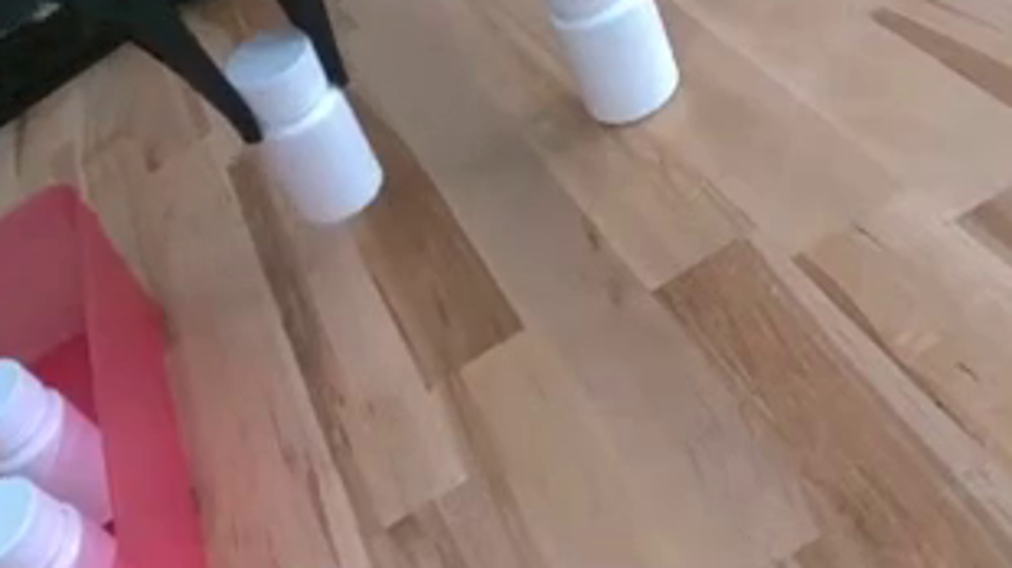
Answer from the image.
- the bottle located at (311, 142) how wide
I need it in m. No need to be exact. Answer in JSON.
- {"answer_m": 0.04}
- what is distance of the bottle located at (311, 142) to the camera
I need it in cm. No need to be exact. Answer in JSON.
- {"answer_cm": 41}
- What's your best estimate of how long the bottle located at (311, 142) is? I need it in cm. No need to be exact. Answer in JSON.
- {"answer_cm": 8}
